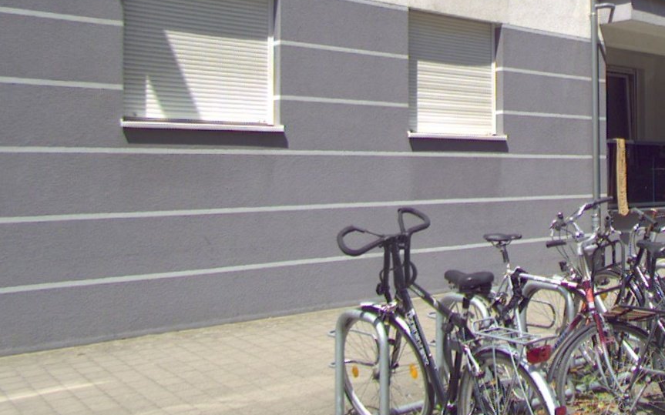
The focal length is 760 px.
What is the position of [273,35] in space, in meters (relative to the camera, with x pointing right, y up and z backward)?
(-0.55, 1.58, -7.40)

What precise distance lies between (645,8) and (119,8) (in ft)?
21.4

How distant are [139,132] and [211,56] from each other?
1.00 meters

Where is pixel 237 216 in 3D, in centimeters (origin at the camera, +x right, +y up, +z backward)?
(-82, -7, -712)

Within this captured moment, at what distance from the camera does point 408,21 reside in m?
8.04

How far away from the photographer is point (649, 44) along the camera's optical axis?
1029cm

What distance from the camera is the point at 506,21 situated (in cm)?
883

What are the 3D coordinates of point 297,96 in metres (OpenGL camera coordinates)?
(-0.31, 1.02, -7.40)

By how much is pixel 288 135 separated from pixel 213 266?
1343mm

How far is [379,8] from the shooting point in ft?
25.8

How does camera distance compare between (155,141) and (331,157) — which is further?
(331,157)

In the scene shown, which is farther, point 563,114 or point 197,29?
point 563,114

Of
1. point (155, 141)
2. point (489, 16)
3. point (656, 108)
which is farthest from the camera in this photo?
point (656, 108)

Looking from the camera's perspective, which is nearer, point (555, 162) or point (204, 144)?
point (204, 144)

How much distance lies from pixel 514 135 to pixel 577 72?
1403mm

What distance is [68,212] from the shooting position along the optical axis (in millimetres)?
6388

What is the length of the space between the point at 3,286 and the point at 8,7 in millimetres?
1992

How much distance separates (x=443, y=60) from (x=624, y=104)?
588cm

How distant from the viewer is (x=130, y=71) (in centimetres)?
676

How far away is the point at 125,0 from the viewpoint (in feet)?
22.0

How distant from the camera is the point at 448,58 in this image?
28.0 ft

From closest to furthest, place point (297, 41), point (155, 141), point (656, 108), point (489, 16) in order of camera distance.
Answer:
point (155, 141), point (297, 41), point (489, 16), point (656, 108)

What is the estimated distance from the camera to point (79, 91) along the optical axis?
6.39 m
